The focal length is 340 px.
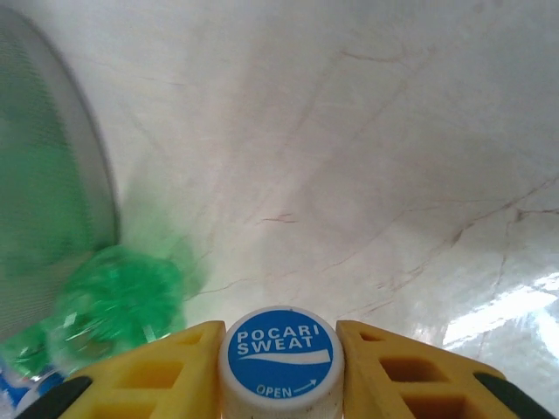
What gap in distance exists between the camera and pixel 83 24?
177 mm

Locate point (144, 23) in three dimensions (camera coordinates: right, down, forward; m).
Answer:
(-0.059, -0.084, 0.152)

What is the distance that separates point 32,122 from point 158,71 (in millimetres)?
77

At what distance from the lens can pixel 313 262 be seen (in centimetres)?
14.2

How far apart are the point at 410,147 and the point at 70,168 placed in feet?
0.58

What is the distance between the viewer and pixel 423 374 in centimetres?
7.0

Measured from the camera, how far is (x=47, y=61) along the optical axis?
19.2cm

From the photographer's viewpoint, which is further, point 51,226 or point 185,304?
point 185,304

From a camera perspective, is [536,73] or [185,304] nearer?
[536,73]

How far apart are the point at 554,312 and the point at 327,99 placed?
0.09 metres

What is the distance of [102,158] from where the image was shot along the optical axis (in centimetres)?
20.4

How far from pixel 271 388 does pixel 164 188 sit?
136mm

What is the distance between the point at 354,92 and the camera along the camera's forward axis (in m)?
0.11

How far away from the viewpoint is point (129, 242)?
0.730 feet

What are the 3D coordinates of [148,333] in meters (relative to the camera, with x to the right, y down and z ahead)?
(-0.059, 0.057, 0.158)

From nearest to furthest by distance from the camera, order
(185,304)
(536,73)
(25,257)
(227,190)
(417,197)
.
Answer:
1. (536,73)
2. (417,197)
3. (227,190)
4. (25,257)
5. (185,304)

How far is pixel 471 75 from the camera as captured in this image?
9.1cm
